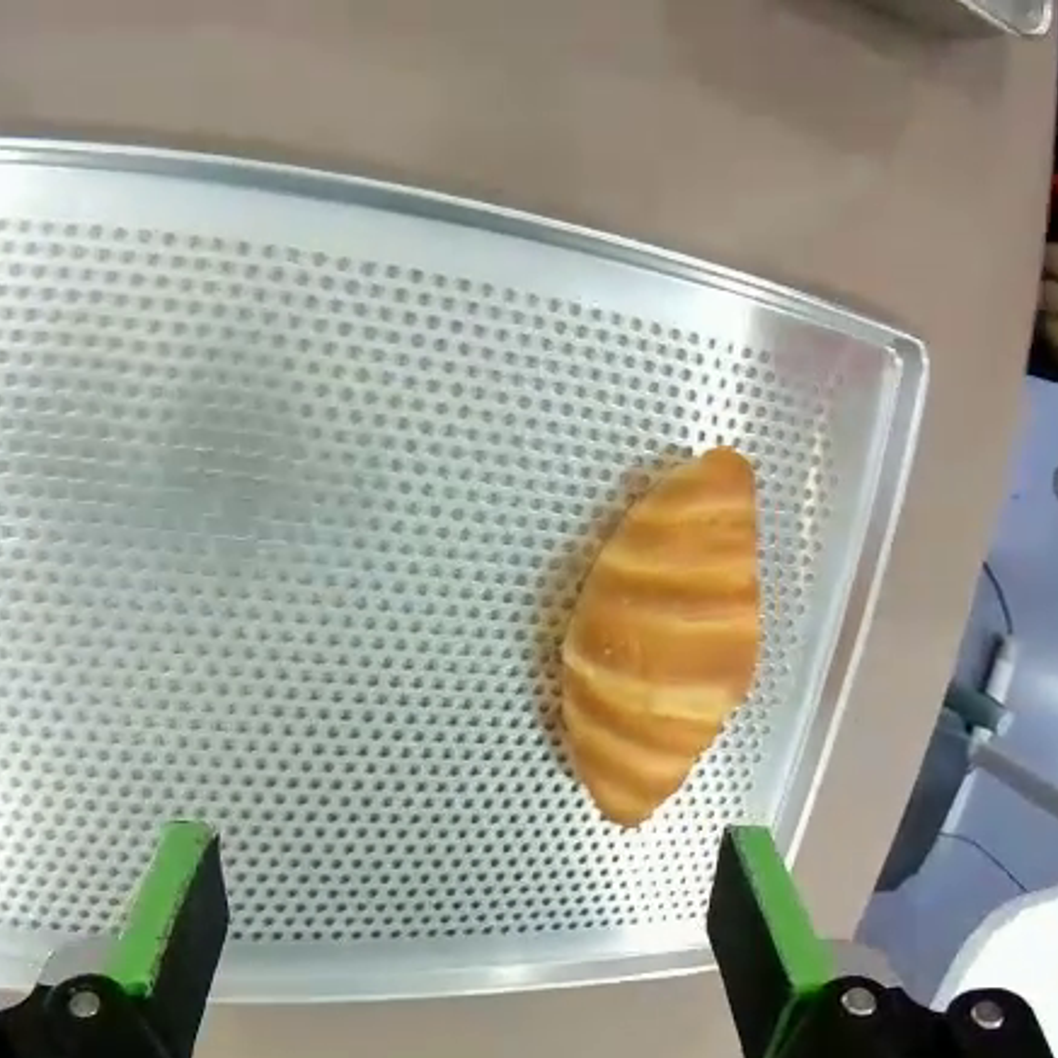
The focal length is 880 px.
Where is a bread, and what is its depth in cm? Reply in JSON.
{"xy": [662, 642], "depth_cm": 29.0}
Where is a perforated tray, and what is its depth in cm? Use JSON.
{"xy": [231, 466], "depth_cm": 27.7}
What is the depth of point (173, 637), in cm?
28.6
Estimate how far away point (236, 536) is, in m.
0.28
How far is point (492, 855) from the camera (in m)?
0.35
